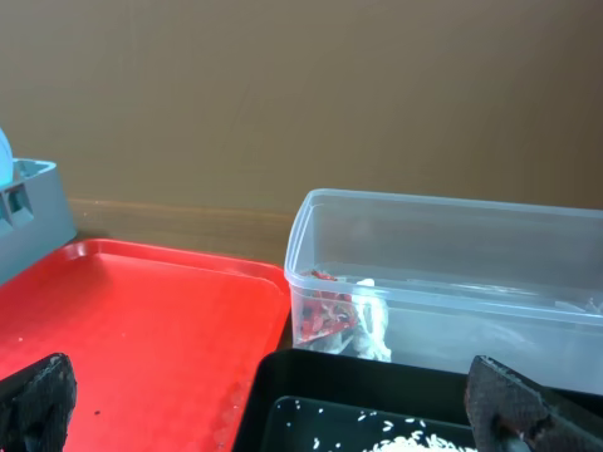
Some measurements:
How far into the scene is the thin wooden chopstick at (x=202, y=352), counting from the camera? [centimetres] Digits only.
not in this picture
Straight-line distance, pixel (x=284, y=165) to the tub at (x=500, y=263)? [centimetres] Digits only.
31.2
